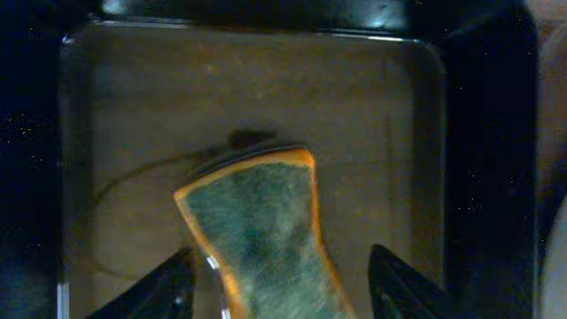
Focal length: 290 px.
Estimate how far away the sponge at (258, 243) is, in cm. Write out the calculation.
Physical size ≈ 4.4 cm
Edge pixels: (207, 256), (320, 228)
Size in the image = √((320 - 207)² + (256 - 228)²) = 116 px
Depth = focal length × physical size / size in the image = 290 × 4.4 / 116 = 11.0 cm
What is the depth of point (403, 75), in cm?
14.1
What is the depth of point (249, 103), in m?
0.132
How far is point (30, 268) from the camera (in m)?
0.108
